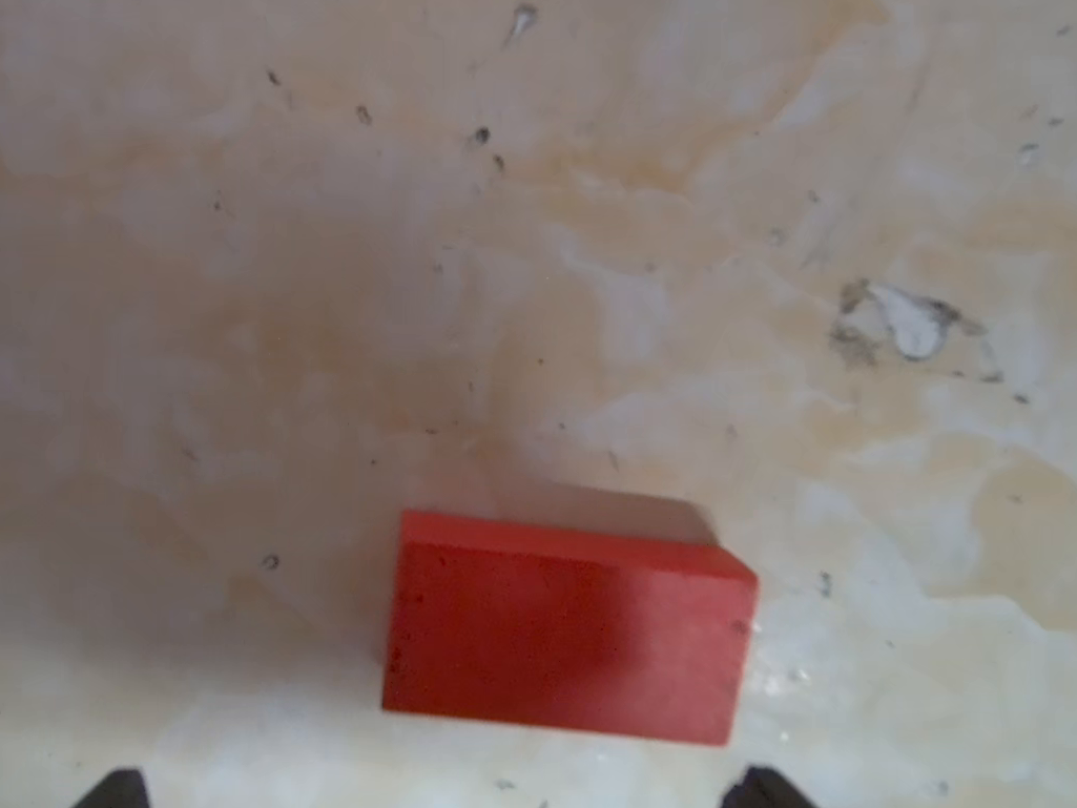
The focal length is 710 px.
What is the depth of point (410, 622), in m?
0.116
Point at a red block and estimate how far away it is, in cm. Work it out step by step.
Pixel: (555, 629)
Edges: (393, 609), (746, 651)
Size in the image = sqrt((746 - 393)^2 + (651 - 609)^2) = 355 px
Physical size ≈ 5.9 cm
Depth = focal length * physical size / size in the image = 710 * 5.9 / 355 = 11.8 cm
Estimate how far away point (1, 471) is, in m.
0.125
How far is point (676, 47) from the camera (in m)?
0.118
